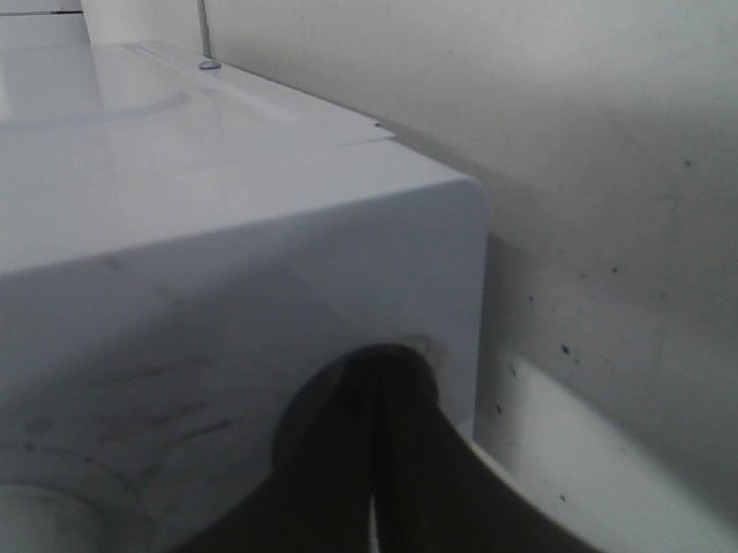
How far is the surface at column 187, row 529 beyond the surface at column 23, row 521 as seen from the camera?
~22 mm
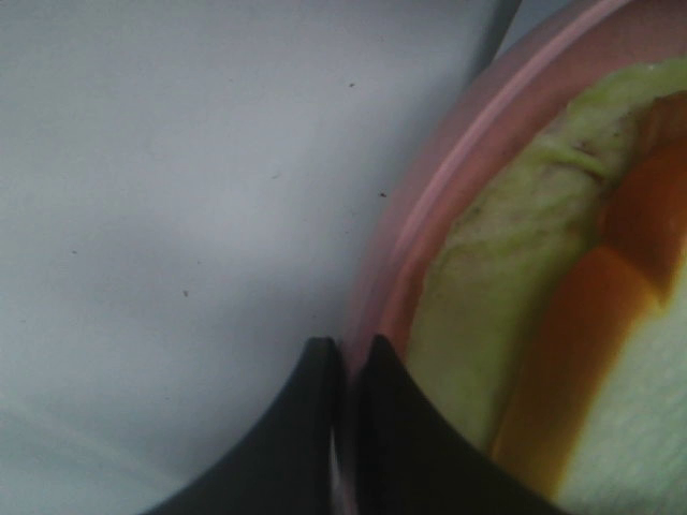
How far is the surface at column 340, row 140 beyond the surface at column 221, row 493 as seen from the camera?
~150 mm
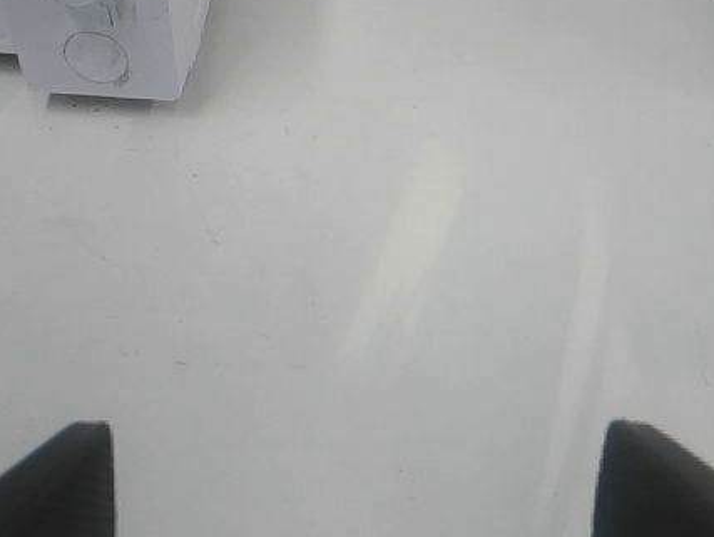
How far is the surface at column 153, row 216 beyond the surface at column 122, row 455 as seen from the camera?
~93 mm
